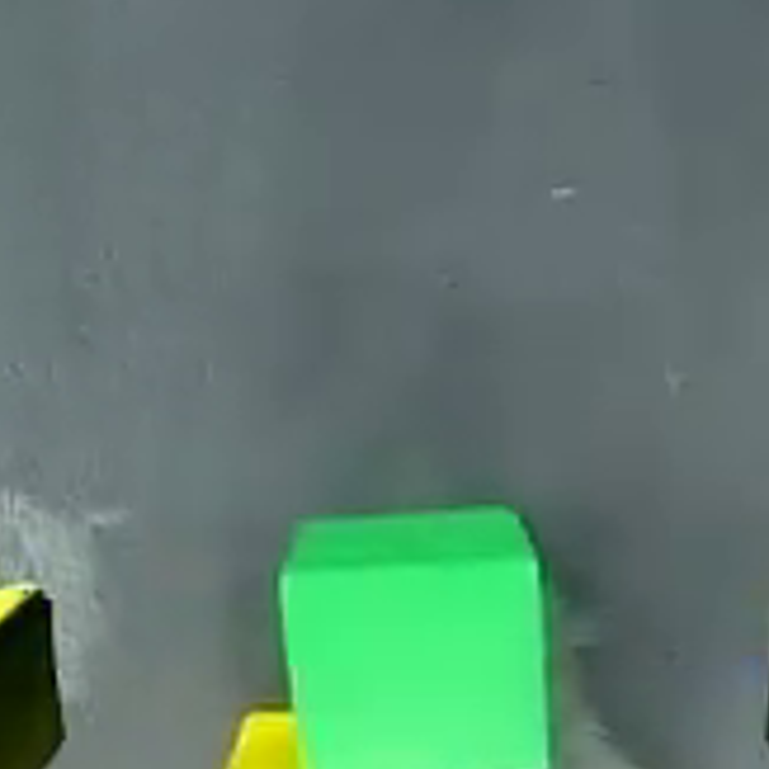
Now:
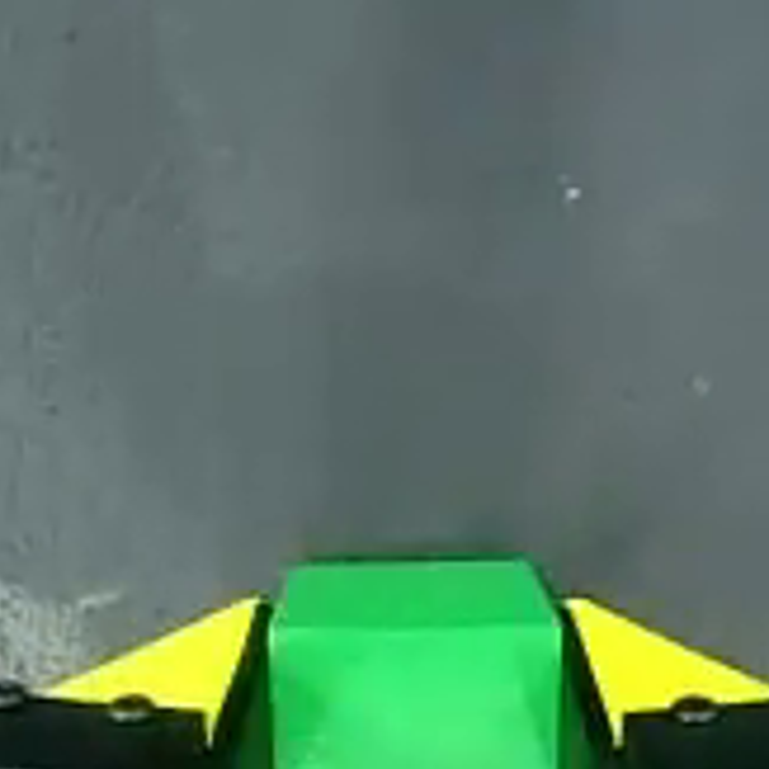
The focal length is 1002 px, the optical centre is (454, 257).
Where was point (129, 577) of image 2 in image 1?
[138, 501]
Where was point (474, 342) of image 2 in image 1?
[465, 320]
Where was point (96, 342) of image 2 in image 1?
[128, 290]
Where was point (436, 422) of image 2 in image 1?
[424, 390]
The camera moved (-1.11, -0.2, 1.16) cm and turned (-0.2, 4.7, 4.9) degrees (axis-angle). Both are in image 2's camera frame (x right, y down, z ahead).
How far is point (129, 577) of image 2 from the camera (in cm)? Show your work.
Same point in image 1: (138, 501)
Lens distortion: too large to triangulate
Depth ≈ 11.7 cm
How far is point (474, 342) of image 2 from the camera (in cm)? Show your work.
Same point in image 1: (465, 320)
Lens distortion: small
Corrected for the turn = (465, 320) rotated by (0.2, -4.7, -4.9) degrees = (388, 319)
Parallax in x = 388 - 474 = -86 px
Pixels from centre = 388 - 454 = -66 px
Depth = (focal length × move right - pixels from centre × move ahead) / parallax = (1002 × (-1.11) - (-66) × 1.16) / (-86) = (-1112.22 - (-76.56)) / (-86) = -1035.66 / (-86) = 12.0 cm
